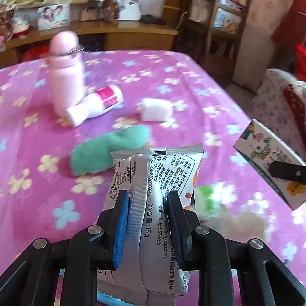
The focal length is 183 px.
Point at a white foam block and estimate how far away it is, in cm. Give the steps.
Pixel: (154, 109)
Edge pixels: (155, 121), (155, 98)
Span in pixels = 121 - 98 = 23 px
Physical span ~ 4.7 cm
Depth = focal length * physical span / span in pixels = 183 * 4.7 / 23 = 37.4 cm
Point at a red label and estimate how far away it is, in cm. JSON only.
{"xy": [109, 96], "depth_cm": 33.6}
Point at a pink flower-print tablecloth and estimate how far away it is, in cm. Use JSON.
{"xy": [2, 125], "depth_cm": 30.5}
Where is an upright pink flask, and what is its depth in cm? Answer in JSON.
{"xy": [66, 74], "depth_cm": 27.2}
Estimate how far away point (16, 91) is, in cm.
38.8
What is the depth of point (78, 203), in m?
0.238
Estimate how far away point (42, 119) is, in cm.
33.2
